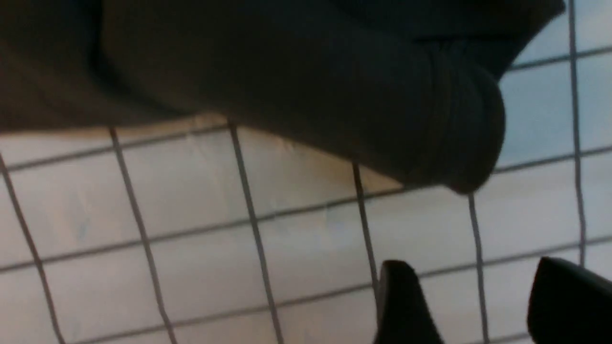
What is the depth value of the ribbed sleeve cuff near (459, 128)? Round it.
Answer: It's 15 cm away.
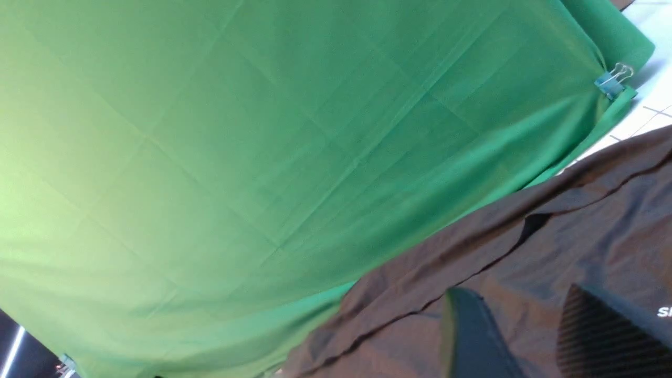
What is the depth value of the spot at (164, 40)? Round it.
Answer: It's 62 cm away.
